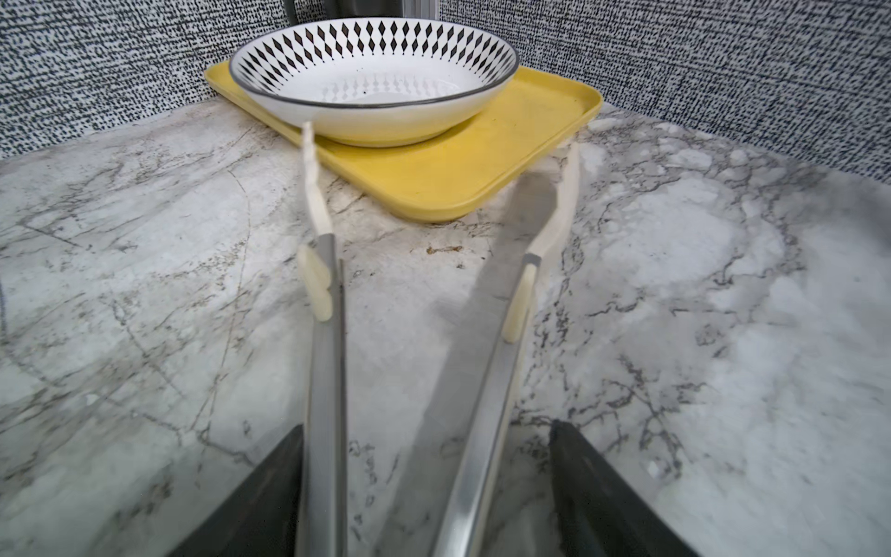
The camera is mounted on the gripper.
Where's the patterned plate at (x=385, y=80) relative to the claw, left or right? left
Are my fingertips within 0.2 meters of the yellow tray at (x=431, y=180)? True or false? true
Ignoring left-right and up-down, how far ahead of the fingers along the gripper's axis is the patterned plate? 0.241 meters
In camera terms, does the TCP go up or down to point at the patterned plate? up
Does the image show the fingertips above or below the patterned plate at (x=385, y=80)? below
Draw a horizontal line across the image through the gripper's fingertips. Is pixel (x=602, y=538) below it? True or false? true
